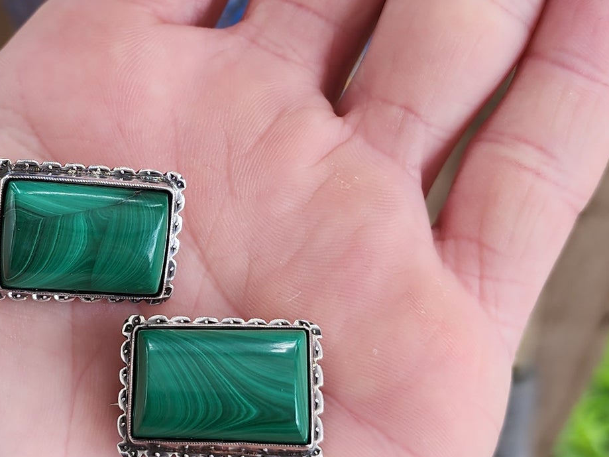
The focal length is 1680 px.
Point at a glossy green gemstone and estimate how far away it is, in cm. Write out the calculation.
Location: (222, 385)
Endpoints: (132, 379), (309, 390)
Apparent size = √((309 - 132)² + (390 - 379)²) = 177 px
True size ≈ 2.4 cm
Depth = focal length · true size / apparent size = 1680 · 2.4 / 177 = 22.8 cm
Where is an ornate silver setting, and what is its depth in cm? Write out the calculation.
Location: (216, 445)
Endpoints: (118, 406), (323, 406)
Apparent size = 323 - 118 = 205 px
True size ≈ 2.8 cm
Depth = focal length · true size / apparent size = 1680 · 2.8 / 205 = 22.9 cm
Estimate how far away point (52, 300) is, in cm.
23.8
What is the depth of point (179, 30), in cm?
25.1
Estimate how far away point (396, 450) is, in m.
0.232
